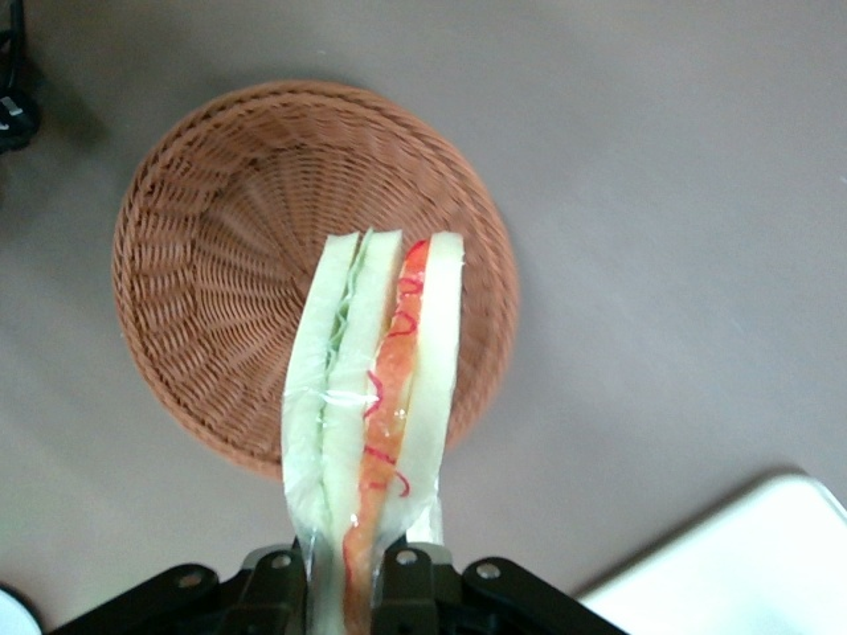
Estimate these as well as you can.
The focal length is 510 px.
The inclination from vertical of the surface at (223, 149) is 24 deg.
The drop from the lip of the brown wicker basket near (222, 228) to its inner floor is 50 mm.
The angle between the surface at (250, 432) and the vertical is 34 deg.
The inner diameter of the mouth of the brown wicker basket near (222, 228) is 267 mm.
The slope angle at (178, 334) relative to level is 57 deg.
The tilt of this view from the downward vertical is 16 deg.
